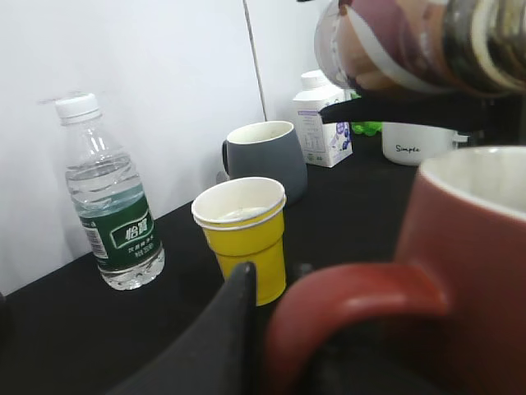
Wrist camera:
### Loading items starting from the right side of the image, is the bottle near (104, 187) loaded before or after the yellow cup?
After.

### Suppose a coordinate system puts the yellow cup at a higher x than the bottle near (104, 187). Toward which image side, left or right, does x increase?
Right.

